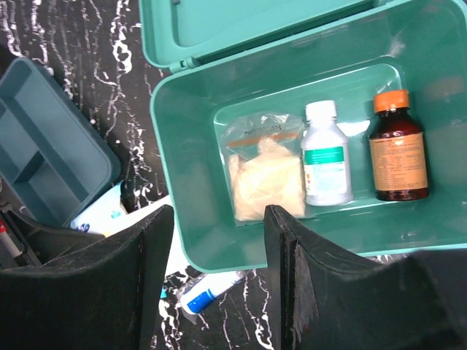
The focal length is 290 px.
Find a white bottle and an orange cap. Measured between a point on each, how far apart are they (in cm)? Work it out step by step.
White bottle: pixel (326, 165), depth ≈ 26.5 cm
Orange cap: pixel (396, 98), depth ≈ 25.2 cm
Difference in the image plane ≈ 8.3 cm
Depth difference = 26.5 − 25.2 = 1.3 cm
Total distance = √(difference in the image plane² + depth difference²) = √(8.3² + 1.3²) = 8.4 cm
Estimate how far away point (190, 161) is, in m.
0.266
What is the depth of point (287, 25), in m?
0.194
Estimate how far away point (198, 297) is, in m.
0.336
